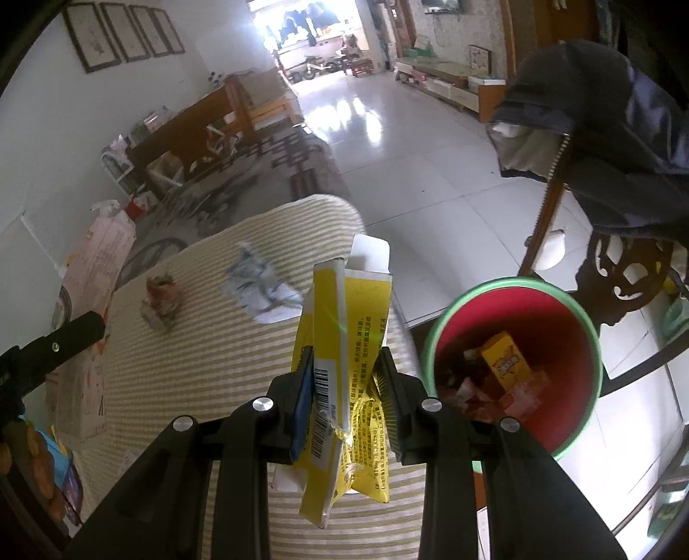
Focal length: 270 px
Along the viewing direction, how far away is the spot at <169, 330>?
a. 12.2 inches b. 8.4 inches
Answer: a
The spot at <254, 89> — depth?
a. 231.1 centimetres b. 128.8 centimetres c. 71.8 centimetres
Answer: a
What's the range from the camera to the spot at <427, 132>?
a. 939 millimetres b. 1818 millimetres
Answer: b
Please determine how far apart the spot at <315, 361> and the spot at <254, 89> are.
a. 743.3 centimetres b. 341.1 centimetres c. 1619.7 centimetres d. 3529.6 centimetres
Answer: b
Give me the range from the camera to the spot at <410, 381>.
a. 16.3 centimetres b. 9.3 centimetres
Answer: b
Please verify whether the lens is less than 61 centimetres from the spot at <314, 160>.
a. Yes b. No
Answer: a
